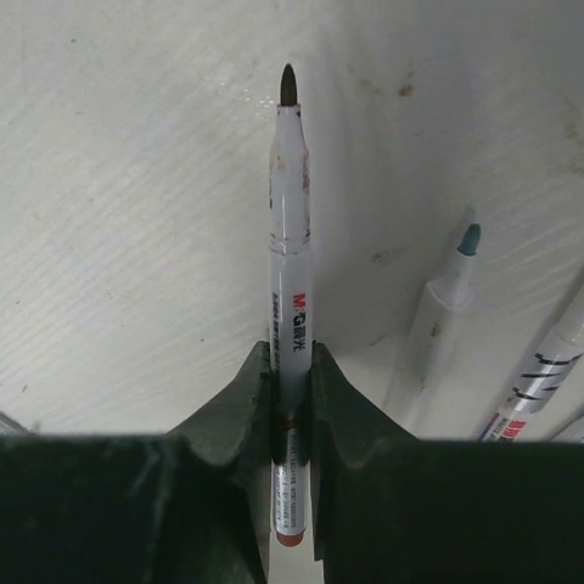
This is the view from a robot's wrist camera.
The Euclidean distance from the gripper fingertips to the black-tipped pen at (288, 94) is 7.9 centimeters.
